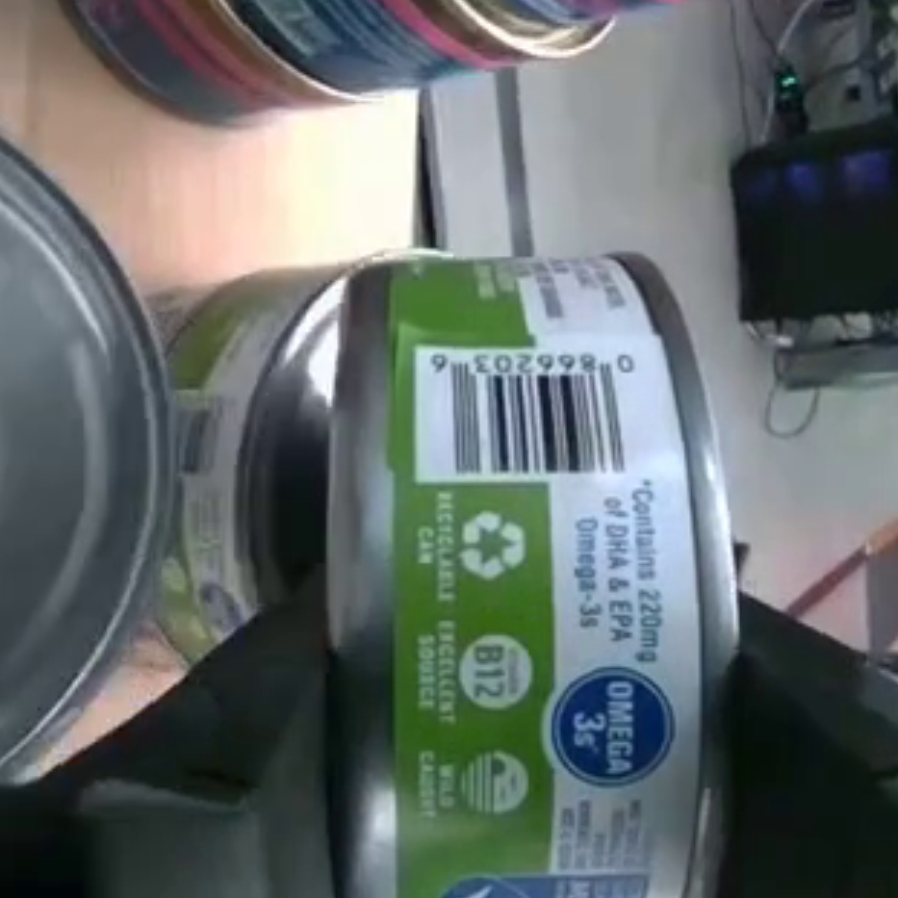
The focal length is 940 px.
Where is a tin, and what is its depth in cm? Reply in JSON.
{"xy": [532, 558], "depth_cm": 7.7}
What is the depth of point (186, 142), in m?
0.22
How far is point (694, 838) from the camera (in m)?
0.08
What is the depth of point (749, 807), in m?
0.08
